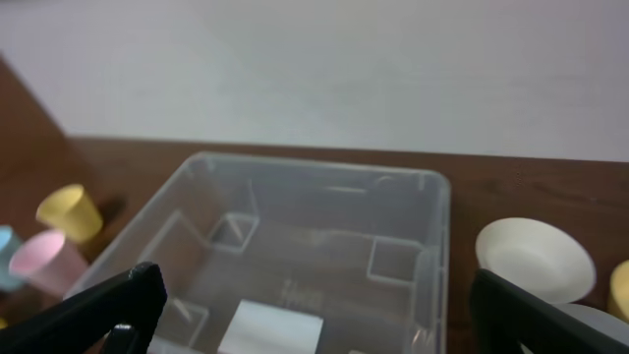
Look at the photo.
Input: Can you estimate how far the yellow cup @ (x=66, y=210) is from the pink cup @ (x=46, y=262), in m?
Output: Looks like 0.108 meters.
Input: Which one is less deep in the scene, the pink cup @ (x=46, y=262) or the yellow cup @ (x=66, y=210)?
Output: The pink cup, by the look of it.
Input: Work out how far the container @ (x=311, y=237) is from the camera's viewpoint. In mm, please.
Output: Roughly 516 millimeters.
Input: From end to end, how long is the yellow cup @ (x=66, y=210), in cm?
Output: 11.2 centimeters end to end.
